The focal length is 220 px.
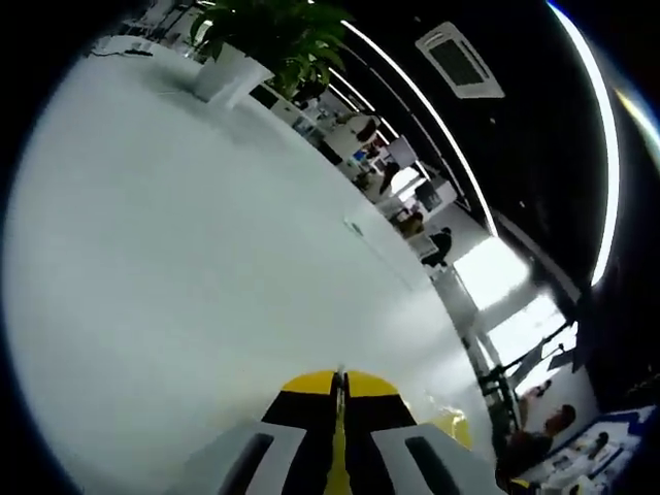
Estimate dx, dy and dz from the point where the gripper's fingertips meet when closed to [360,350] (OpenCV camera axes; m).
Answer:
(0.022, 0.031, 0.089)

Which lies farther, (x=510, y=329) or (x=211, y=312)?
(x=510, y=329)

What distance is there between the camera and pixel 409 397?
226 mm

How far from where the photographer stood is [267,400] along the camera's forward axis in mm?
106

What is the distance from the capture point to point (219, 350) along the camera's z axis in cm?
10.3

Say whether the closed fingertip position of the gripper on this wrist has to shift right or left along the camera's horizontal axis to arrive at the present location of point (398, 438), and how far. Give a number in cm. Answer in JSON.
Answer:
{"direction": "right", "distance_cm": 2.0}

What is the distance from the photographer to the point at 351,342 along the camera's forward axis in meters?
0.210

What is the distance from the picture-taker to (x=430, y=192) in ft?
10.911

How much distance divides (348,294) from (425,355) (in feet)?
0.680

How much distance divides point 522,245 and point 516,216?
114.8 cm

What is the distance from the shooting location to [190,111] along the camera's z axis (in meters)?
0.211

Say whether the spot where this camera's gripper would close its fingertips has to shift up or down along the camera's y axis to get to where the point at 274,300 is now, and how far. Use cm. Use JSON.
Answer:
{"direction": "up", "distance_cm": 2.7}

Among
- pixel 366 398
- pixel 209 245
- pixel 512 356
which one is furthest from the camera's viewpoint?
pixel 512 356

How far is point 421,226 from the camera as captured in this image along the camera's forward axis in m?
3.206

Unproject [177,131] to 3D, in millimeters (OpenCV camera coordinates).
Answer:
(-200, -170, 168)

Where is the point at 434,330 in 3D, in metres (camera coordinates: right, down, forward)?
(0.244, 0.157, 0.520)

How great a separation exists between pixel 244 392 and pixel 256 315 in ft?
0.185

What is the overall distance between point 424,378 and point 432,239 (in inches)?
133.95

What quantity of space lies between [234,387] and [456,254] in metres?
5.952

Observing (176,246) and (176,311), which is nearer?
(176,311)

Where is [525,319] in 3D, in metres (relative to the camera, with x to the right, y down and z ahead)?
(3.837, 1.016, 3.262)

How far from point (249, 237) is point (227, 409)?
5.65 inches

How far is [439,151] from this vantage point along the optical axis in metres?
4.483

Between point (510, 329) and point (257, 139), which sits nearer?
point (257, 139)

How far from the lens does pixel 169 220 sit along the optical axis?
11.8cm

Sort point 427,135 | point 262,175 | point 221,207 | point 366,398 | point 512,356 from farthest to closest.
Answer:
point 427,135 > point 512,356 > point 262,175 > point 221,207 > point 366,398

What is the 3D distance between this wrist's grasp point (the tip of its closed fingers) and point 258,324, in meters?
0.057
